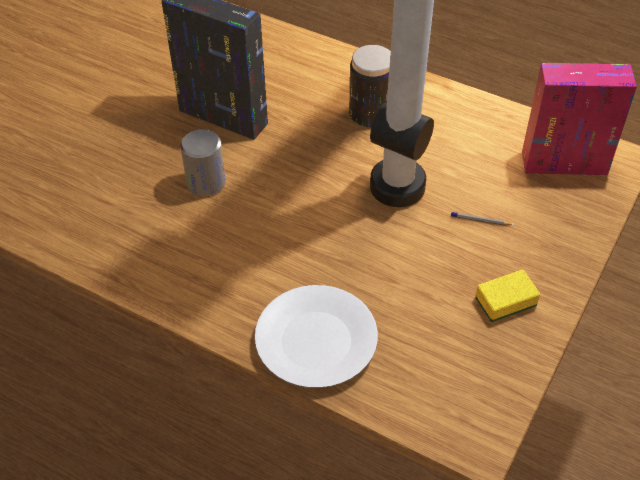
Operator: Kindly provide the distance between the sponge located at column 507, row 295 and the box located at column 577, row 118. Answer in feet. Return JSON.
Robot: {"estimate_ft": 1.2}
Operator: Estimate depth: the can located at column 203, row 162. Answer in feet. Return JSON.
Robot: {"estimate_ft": 5.6}
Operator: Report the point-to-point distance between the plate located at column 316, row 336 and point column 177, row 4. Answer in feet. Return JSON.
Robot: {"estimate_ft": 2.2}
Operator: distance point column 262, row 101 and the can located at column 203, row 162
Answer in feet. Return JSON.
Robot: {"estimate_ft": 0.7}
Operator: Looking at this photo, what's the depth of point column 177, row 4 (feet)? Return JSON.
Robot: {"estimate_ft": 5.6}
